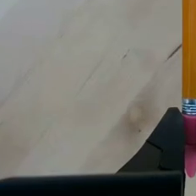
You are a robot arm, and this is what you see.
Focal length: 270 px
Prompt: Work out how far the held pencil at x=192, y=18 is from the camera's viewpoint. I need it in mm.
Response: 95 mm

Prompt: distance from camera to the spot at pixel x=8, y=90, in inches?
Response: 11.0 in

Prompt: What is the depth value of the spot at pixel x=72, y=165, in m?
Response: 0.284 m

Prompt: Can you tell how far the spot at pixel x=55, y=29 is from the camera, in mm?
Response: 273 mm

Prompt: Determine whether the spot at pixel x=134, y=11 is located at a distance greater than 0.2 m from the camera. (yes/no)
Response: yes

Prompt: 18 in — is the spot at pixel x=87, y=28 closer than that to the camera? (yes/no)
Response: yes

